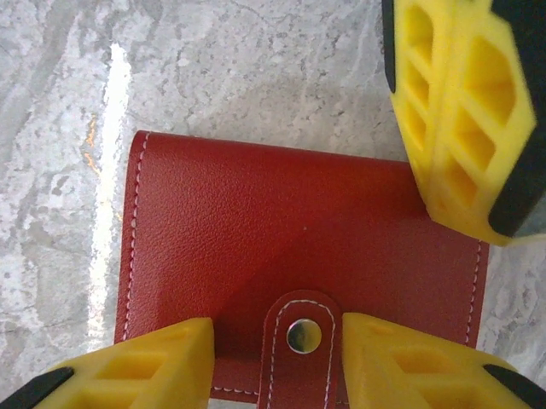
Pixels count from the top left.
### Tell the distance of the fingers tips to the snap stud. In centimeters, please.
about 0.8 cm

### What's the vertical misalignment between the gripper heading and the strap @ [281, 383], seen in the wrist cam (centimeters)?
1.3 cm down

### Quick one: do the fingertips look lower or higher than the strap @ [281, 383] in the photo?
higher

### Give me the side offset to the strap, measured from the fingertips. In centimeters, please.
0.1 cm right

